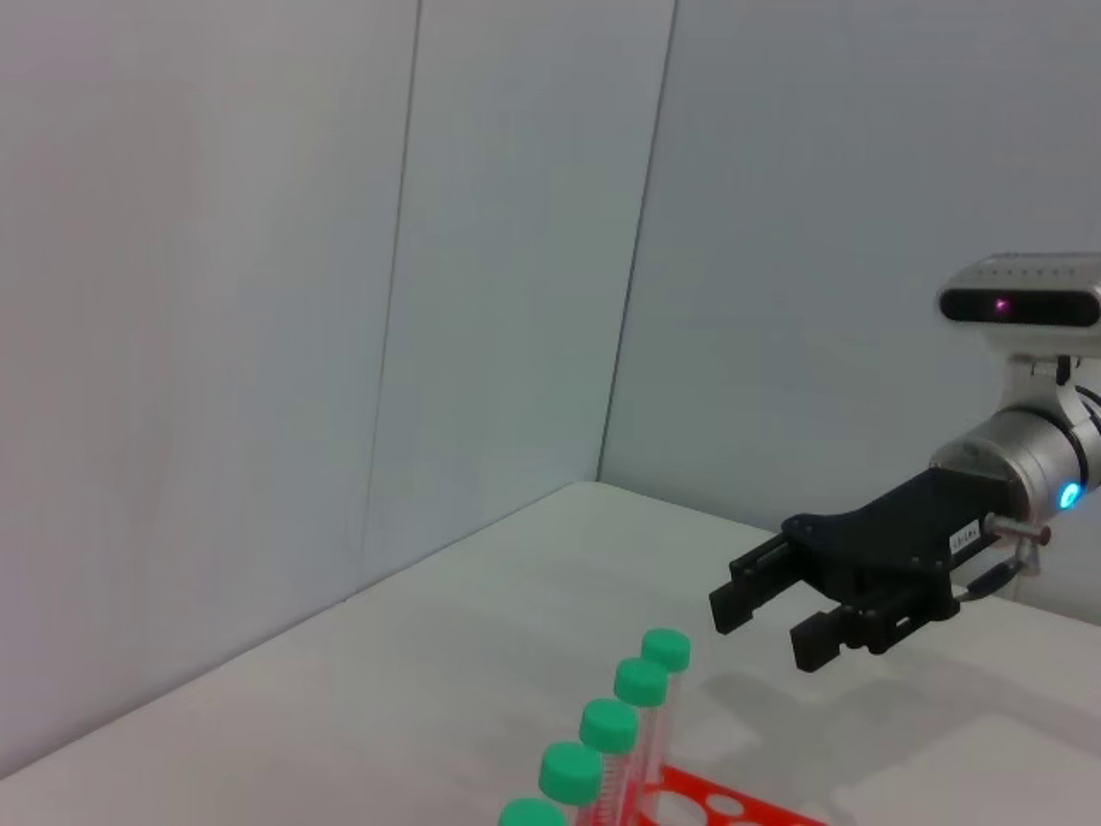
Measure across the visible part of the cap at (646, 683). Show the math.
Actual size ≈ 2.1 cm
Edges: (614, 678), (667, 687)
Size in the image = √((667 − 614)² + (687 − 678)²) = 54 px
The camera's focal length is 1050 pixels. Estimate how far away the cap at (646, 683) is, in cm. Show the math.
Depth = focal length × actual size / size in the image = 1050 × 2.1 / 54 = 40.8 cm
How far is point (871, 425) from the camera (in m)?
0.939
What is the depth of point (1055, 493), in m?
0.504
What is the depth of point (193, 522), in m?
0.559
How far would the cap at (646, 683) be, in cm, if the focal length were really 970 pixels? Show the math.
Depth = focal length × actual size / size in the image = 970 × 2.1 / 54 = 37.7 cm
